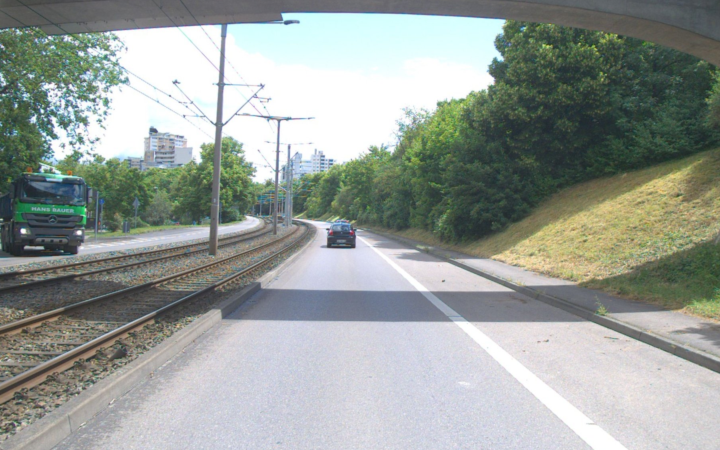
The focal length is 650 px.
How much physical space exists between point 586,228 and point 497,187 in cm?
893

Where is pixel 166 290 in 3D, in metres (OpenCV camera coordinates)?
(-4.55, 1.48, 15.29)

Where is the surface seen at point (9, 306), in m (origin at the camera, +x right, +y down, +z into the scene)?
(-6.04, 1.34, 11.22)

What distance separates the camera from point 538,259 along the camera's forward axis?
22486mm

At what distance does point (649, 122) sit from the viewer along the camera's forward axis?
2936 cm

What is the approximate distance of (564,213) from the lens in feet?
89.9

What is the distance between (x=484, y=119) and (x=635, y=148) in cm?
719

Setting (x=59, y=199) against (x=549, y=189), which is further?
(x=549, y=189)

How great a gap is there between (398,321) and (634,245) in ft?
38.4

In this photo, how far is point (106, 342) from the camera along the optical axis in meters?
8.23

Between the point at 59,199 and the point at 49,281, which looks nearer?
the point at 49,281

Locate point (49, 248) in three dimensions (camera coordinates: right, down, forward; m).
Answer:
(-12.85, 0.92, 26.93)

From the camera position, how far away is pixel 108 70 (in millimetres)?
28149

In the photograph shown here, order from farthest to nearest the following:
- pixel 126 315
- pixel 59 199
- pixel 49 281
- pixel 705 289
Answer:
pixel 59 199 → pixel 49 281 → pixel 705 289 → pixel 126 315

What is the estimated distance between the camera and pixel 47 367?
7.29m

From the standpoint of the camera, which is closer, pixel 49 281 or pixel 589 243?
pixel 49 281

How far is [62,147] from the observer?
28.6m

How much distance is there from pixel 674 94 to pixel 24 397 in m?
30.2

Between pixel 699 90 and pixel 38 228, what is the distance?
2871cm

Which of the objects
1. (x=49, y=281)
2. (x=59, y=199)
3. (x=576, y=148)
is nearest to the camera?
(x=49, y=281)

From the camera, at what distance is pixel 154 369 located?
6673 mm

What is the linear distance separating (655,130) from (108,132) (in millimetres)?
24929

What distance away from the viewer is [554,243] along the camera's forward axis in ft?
77.8
